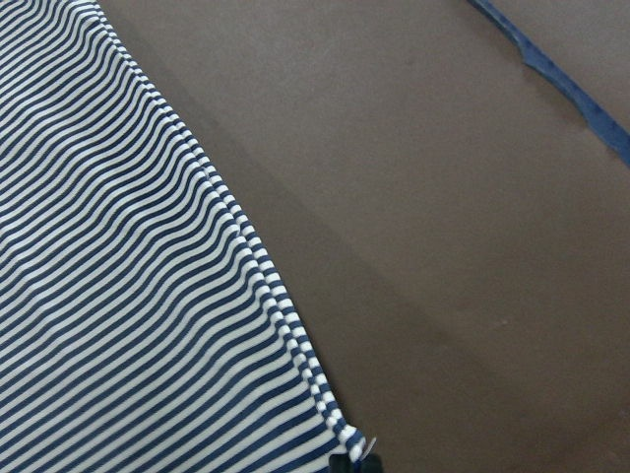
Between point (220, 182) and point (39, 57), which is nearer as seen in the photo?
point (220, 182)

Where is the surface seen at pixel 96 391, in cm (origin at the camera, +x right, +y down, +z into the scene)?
(-9.6, 6.9, 19.9)

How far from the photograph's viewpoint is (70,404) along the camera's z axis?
20.0 cm

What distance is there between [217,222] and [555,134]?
6.13 inches

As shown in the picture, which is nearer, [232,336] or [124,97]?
[232,336]

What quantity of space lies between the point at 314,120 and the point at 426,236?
0.08 meters

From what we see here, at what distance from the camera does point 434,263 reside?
0.20 m

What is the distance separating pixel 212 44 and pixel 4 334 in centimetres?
18.0

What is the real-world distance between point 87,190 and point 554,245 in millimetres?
221

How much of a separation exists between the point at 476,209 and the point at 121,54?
198 millimetres

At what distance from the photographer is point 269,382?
17.8 centimetres

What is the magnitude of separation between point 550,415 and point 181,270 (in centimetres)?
16.4

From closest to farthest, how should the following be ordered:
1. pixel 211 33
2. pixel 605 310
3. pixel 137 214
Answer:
pixel 605 310 → pixel 137 214 → pixel 211 33

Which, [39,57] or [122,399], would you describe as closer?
[122,399]

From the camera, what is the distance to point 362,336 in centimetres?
19.7

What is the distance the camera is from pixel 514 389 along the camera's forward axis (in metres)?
0.18

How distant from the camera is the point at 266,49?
0.780 ft

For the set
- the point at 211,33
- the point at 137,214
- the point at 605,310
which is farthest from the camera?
the point at 211,33

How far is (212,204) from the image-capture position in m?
0.21

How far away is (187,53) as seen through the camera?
0.25 m

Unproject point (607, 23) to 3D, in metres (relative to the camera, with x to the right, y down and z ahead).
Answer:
(0.135, -0.098, 0.210)

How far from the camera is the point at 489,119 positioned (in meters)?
0.21

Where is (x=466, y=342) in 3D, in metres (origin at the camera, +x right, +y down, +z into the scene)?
(0.062, 0.045, 0.190)
